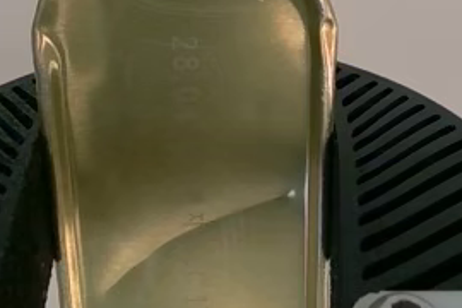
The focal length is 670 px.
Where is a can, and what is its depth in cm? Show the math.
Pixel: (187, 29)
Opposite edges: (53, 173), (323, 164)
Size in pixels = √((323 − 53)² + (173 − 164)²) = 270 px
Actual size ≈ 4.4 cm
Depth = focal length × actual size ÷ size in pixels = 670 × 4.4 ÷ 270 = 10.9 cm
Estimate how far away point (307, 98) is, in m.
0.108
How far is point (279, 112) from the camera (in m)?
0.108
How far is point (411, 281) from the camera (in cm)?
8.0
